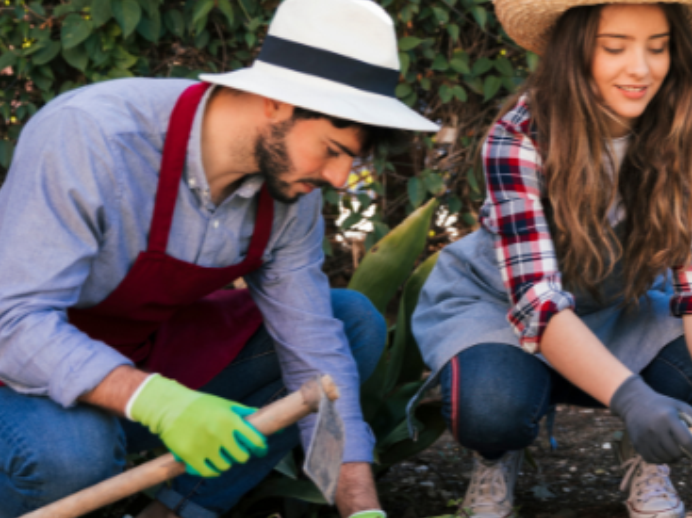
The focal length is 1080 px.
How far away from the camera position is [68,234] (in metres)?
1.86

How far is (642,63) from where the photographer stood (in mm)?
2138

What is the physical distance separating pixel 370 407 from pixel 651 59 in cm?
99

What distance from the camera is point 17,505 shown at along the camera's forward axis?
1.91m

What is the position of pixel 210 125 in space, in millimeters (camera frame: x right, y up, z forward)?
(-242, 241, 1989)

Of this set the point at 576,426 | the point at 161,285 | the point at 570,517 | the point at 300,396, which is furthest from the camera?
the point at 576,426

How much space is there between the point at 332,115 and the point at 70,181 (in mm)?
449

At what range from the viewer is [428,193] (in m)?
3.47

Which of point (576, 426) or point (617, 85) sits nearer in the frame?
point (617, 85)

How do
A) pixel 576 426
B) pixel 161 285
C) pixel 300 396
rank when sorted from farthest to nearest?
pixel 576 426, pixel 161 285, pixel 300 396

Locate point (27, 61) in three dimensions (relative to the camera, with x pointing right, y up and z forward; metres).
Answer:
(-0.93, 0.58, 3.32)

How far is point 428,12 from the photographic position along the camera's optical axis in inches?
130

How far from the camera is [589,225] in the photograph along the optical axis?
224 cm

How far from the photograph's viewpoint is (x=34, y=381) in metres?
1.89

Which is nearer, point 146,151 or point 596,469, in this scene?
point 146,151

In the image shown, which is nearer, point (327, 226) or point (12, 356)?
point (12, 356)

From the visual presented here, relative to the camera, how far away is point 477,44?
11.2 feet

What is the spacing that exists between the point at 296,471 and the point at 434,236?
147 cm

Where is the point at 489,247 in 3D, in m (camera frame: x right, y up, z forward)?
(0.33, 0.03, 2.46)

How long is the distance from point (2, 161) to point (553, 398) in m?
1.91

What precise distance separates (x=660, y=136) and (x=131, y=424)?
124 cm

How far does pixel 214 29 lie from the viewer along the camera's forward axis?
3362 millimetres

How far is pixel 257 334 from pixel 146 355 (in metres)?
0.23
